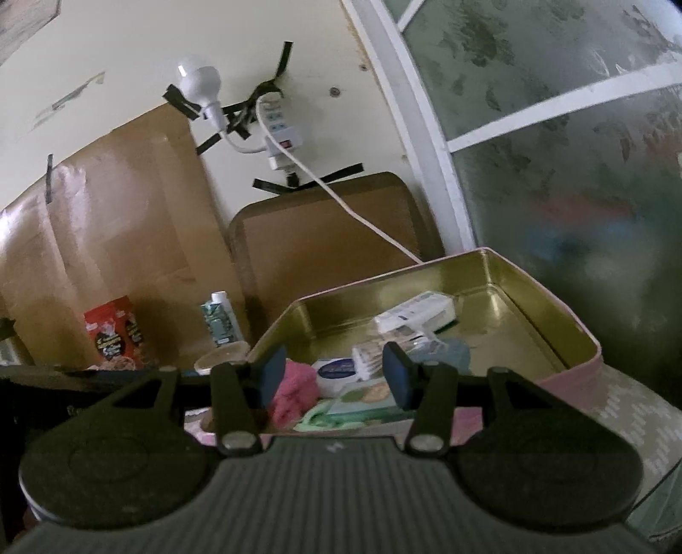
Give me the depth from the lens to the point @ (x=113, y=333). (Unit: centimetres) 47.6 centimeters
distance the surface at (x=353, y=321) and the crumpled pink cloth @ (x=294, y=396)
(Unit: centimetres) 21.8 centimeters
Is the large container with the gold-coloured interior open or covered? The container is open, with its contents visible.
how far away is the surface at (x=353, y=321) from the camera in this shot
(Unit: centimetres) 47.5 centimeters
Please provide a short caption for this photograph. Robot gripper facing a bin of assorted items
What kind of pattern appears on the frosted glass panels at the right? The frosted glass bears a leaf-like or floral pattern.
